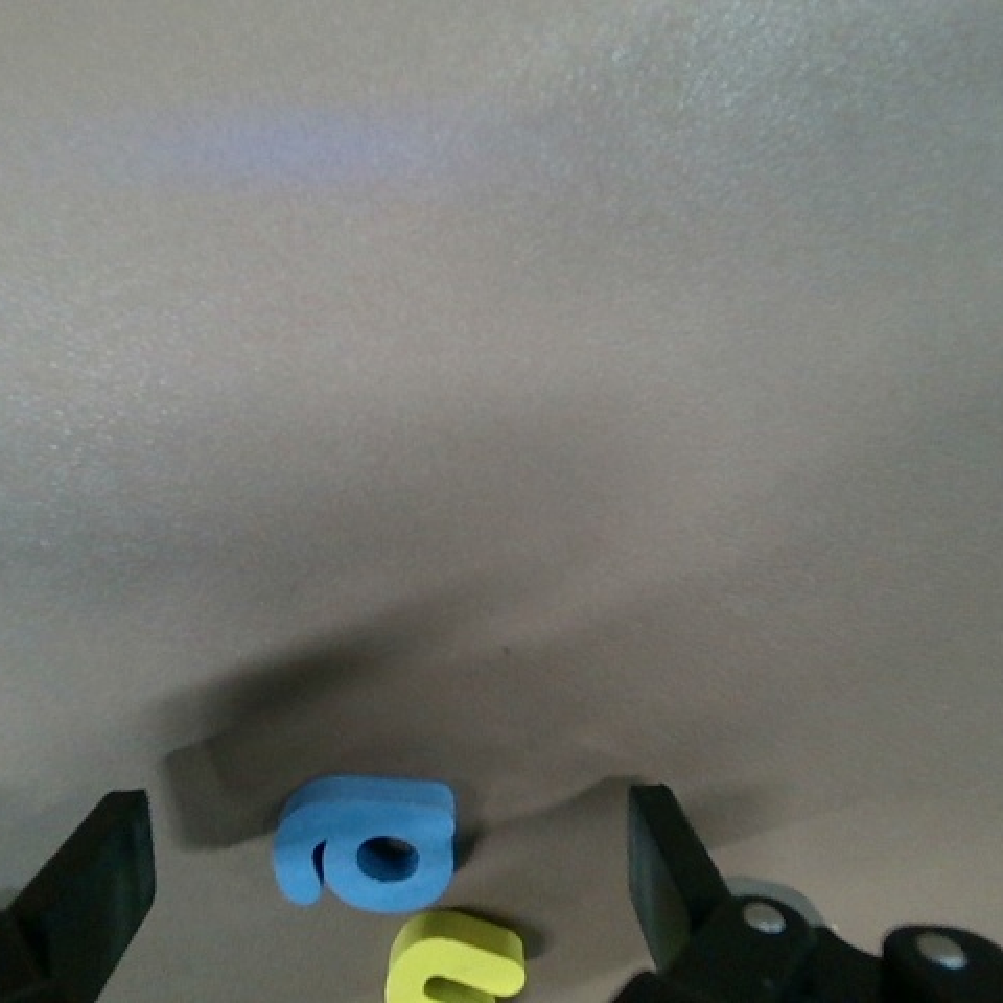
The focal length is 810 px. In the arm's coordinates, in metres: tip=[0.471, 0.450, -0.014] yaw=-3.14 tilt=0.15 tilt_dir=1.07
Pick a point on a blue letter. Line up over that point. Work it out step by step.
Blue letter: at (368, 843)
Where the gripper would land: (392, 799)
Gap right in the image ≈ -0.002 m
Gap up in the image ≈ 0.000 m
Image right, in the arm's axes = (cos(yaw), sin(yaw)) = (cos(-3.14), sin(-3.14)) = (-1.000, -0.002)
Image up, in the arm's axes = (-sin(yaw), cos(yaw)) = (0.002, -1.000)
Move = gap right × image right + gap up × image up = -0.002 × (-1.000, -0.002) + 0.000 × (0.002, -1.000) = (0.002, 0.000) m
Goal = tip + move = (0.471, 0.450) + (0.002, 0.000) = (0.473, 0.450) m
Distance to move = √(0.002² + 0.000²) = 0.002 m
Lined up before moving (within 0.02 m)? 0.002 < 0.02, so yes
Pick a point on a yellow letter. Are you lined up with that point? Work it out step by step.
Yellow letter: at (454, 960)
Where the gripper would land: (392, 799)
Gap right in the image ≈ 0.014 m
Gap up in the image ≈ -0.022 m
Image right, in the arm's axes = (cos(yaw), sin(yaw)) = (cos(-3.14), sin(-3.14)) = (-1.000, -0.002)
Image up, in the arm's axes = (-sin(yaw), cos(yaw)) = (0.002, -1.000)
Move = gap right × image right + gap up × image up = 0.014 × (-1.000, -0.002) + (-0.022) × (0.002, -1.000) = (-0.014, 0.022) m
Goal = tip + move = (0.471, 0.450) + (-0.014, 0.022) = (0.457, 0.472) m
Distance to move = √((-0.014)² + 0.022²) = 0.026 m
Lined up (within 0.02 m)? 0.026 ≥ 0.02, so no
